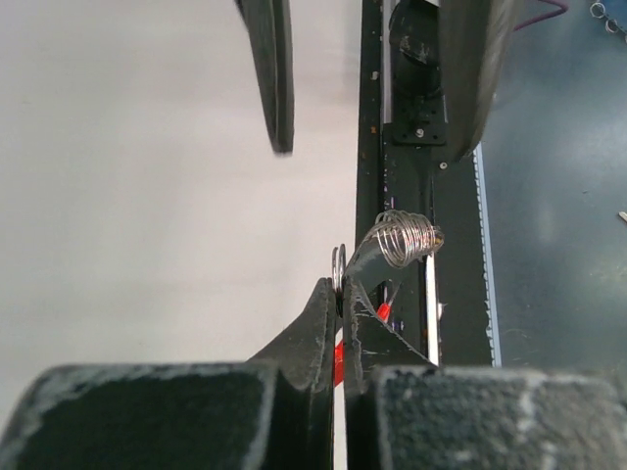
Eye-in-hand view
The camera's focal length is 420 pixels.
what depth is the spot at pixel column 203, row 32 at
Roughly 631 millimetres.

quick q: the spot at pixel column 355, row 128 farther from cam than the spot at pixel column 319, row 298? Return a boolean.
true

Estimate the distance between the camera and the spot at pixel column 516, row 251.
Somewhere near 490 millimetres.

